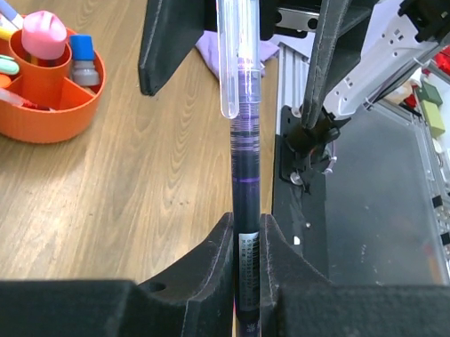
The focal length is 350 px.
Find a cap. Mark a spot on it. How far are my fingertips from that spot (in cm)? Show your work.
Where the fingertips would meet: at (248, 221), depth ≈ 14.9 cm
Cap: at (80, 42), depth ≈ 44.7 cm
Ahead = object depth - fingertip depth = 44.7 - 14.9 = 29.8 cm
Right of the fingertips ≈ -23.1 cm
Down from the fingertips ≈ -19.4 cm
Total distance = √(ahead² + right² + down²) = √(29.8² + (-23.1)² + (-19.4)²) = 42.4 cm
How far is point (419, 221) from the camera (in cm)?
87.1
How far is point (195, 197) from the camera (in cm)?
56.2
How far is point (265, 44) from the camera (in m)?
0.817
